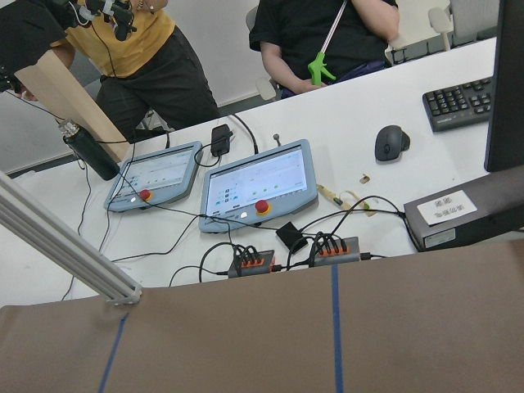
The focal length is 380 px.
What's the mouse's width (millimetres)? No need to be exact. 74 mm
For the green-handled grabber and the keyboard, whose distance to the camera is larger? the green-handled grabber
Length of the straight line joining the keyboard located at column 461, row 106 and the mouse located at column 391, row 142 (millimetres)? No need to be exact. 181 mm
Work out which of the monitor located at column 504, row 147 and the mouse is closer to the camera. the monitor
